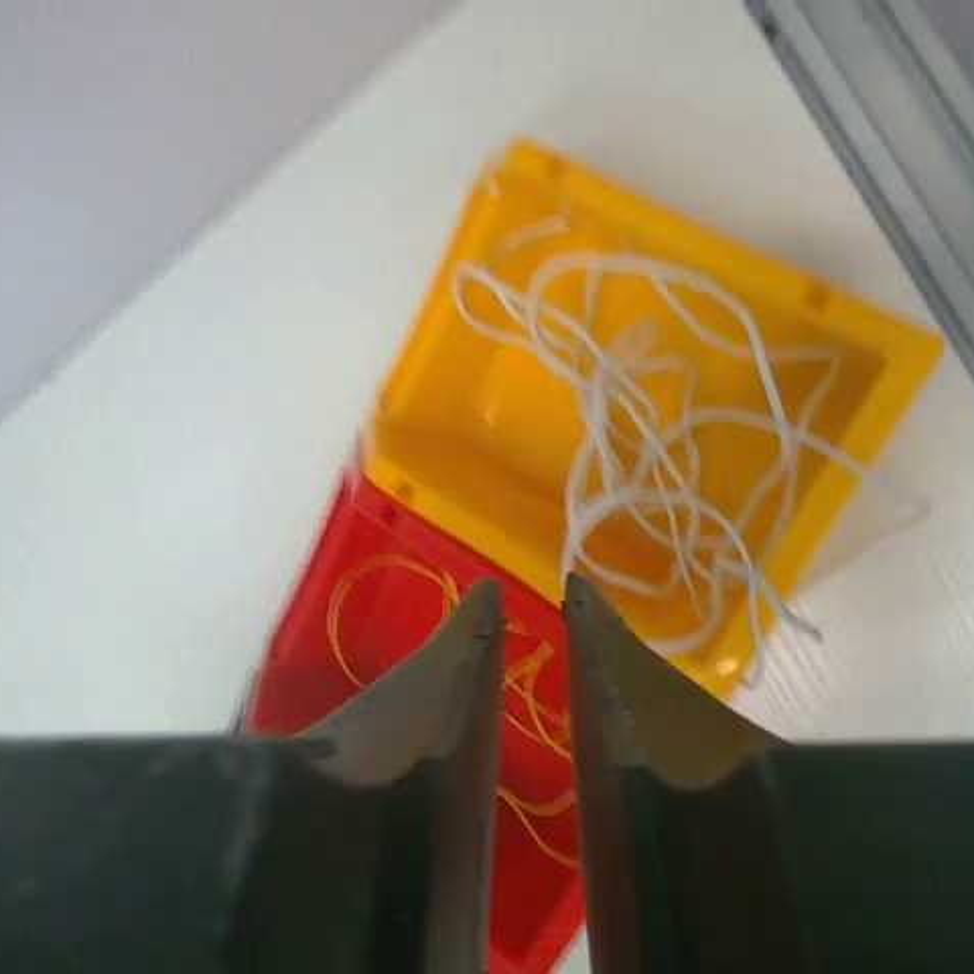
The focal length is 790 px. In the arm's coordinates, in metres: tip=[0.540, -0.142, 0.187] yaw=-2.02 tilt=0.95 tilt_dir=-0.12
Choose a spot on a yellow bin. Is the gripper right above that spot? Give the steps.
Yellow bin: pixel (477, 431)
Spot straight below the gripper: (701, 545)
Gap right in the image ≈ -0.098 m
Gap up in the image ≈ 0.045 m
Image right, in the arm's axes = (cos(yaw), sin(yaw)) = (cos(-2.02), sin(-2.02)) = (-0.434, -0.901)
Image up, in the arm's axes = (-sin(yaw), cos(yaw)) = (0.901, -0.434)
Move = gap right · image right + gap up · image up = -0.098 · (-0.434, -0.901) + 0.045 · (0.901, -0.434) = (0.083, 0.069) m
Target = tip + move = (0.540, -0.142) + (0.083, 0.069) = (0.623, -0.073) m
Distance to move = √(0.083² + 0.069²) = 0.108 m
Lined up (within 0.02 m)? 0.108 ≥ 0.02, so no
